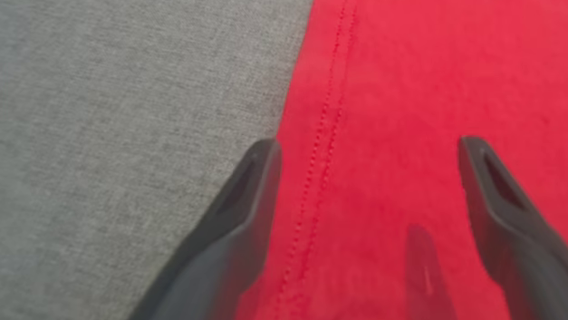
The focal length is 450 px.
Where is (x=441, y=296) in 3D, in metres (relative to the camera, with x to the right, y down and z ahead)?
(0.042, 0.037, 0.120)

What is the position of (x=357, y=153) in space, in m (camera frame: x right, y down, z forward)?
(0.023, -0.002, 0.140)

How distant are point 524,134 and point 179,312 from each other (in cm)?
12.6

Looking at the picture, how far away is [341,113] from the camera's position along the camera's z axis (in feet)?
0.482

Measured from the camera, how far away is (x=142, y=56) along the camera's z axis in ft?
0.547

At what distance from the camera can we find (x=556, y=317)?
6.1cm

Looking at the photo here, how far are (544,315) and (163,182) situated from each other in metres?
0.108

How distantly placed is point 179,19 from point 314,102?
0.069m

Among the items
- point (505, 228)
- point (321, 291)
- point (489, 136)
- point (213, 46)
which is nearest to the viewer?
point (505, 228)

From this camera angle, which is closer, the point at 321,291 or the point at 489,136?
the point at 321,291

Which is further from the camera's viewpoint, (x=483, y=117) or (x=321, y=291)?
(x=483, y=117)

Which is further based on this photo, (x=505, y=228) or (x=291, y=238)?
(x=291, y=238)

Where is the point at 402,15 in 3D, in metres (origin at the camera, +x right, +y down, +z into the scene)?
(0.049, -0.060, 0.176)

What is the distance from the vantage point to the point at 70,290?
129 millimetres

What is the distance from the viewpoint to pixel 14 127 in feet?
0.501

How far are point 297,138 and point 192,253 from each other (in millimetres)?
67

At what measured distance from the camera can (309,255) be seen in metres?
0.125

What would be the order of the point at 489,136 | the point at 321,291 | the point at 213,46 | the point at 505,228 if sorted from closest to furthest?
1. the point at 505,228
2. the point at 321,291
3. the point at 489,136
4. the point at 213,46

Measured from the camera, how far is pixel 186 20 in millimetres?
178

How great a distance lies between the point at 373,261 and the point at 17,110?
120 mm

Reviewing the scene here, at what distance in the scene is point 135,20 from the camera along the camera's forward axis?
0.177 m

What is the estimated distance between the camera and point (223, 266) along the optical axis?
0.078 meters

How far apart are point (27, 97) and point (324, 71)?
96mm
